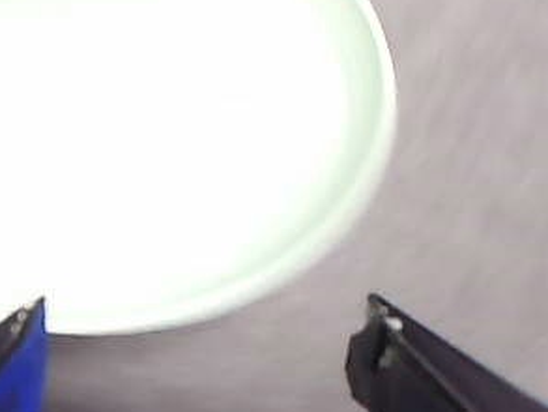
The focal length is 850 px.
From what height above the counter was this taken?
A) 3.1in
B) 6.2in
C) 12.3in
C
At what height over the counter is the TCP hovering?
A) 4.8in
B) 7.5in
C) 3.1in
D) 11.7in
B
